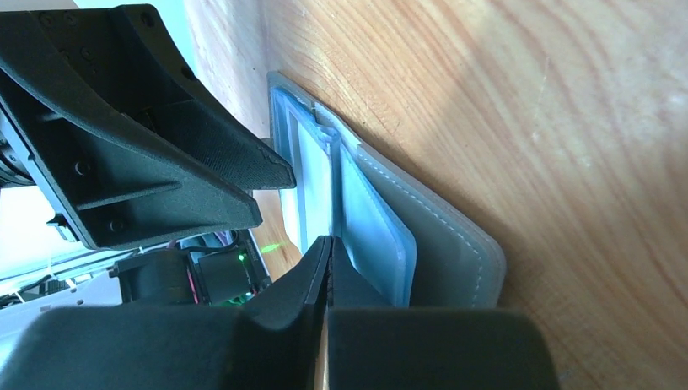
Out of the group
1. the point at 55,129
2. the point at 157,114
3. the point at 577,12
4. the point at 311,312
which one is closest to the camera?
the point at 577,12

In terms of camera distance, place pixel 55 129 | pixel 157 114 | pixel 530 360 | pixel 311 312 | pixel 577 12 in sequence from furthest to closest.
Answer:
pixel 157 114, pixel 55 129, pixel 311 312, pixel 577 12, pixel 530 360

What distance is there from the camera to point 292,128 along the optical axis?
0.170 metres

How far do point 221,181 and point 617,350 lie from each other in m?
0.136

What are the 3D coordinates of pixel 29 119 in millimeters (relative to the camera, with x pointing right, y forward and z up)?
(-125, 142, 30)

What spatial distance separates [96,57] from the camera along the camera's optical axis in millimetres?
173

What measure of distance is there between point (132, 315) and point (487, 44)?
0.071m

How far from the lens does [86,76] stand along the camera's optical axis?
16.8 centimetres

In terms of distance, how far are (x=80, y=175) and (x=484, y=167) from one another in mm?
166

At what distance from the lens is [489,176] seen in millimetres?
78

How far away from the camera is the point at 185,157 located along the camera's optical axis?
5.92 inches

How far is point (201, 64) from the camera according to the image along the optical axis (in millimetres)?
455

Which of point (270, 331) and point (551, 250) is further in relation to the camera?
point (551, 250)

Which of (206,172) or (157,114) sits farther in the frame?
(157,114)

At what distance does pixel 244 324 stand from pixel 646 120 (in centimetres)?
5.8

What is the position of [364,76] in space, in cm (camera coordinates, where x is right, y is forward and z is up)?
(0.6, 11.2, 3.7)

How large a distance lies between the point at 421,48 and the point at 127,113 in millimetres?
164

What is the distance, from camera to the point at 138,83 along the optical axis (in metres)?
0.189

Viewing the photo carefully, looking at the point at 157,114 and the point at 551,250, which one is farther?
the point at 157,114

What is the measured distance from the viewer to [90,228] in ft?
0.530

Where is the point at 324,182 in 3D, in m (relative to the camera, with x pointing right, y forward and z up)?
(-0.008, 0.145, 0.005)

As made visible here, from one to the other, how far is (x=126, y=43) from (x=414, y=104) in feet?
0.538

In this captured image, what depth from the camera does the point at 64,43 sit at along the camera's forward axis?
0.161 meters
